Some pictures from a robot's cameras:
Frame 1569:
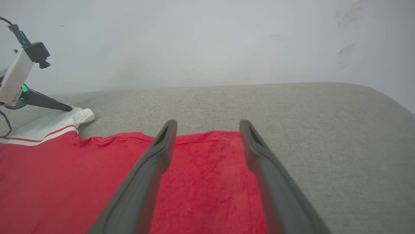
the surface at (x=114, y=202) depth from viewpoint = 0.057 metres
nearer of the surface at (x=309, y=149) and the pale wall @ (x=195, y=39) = The surface at (x=309, y=149)
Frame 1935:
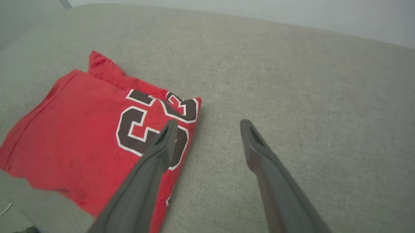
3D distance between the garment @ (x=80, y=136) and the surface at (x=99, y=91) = 0.059 metres
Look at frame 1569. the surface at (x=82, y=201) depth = 0.169 metres
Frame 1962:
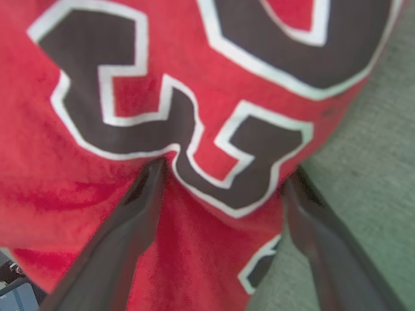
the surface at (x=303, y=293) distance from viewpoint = 0.090 metres
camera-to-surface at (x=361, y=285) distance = 0.062 metres
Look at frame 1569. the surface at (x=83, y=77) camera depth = 0.577 metres
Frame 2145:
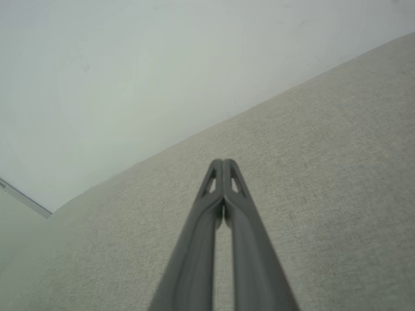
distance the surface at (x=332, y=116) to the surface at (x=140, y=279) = 0.302 metres
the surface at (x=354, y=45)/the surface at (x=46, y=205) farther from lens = The surface at (x=46, y=205)
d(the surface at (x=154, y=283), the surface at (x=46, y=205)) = 1.040 metres
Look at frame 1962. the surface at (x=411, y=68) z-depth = 0.068 metres
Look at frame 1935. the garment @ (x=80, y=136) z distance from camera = 0.176 metres
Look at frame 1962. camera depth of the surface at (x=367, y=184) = 0.078 metres
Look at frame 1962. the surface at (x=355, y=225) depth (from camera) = 0.081 metres
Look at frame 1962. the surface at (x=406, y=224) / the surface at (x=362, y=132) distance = 0.027 metres
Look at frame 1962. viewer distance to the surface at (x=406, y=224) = 0.074 metres
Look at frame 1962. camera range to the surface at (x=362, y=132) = 0.078 metres
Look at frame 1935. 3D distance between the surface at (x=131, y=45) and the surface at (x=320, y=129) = 0.343 metres
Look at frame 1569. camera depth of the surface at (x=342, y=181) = 0.163 metres
